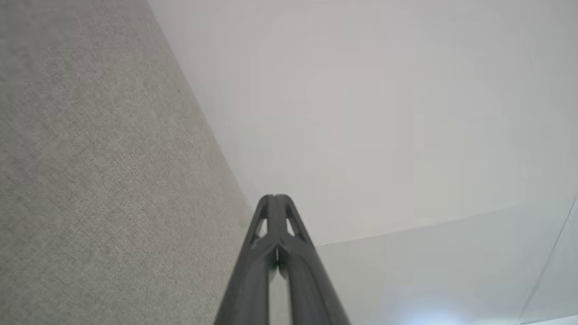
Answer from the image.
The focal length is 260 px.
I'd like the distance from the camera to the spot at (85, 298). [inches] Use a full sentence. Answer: From the look of it, the spot at (85, 298) is 5.6in from the camera.
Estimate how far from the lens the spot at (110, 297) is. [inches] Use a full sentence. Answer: The camera sees the spot at (110, 297) at a depth of 6.2in.
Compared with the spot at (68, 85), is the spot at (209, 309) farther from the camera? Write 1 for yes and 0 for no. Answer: 1
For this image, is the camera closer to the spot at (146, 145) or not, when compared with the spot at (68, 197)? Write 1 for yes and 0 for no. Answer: 0
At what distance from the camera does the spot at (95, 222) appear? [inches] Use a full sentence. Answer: From the viewpoint of this photo, the spot at (95, 222) is 6.2in away.
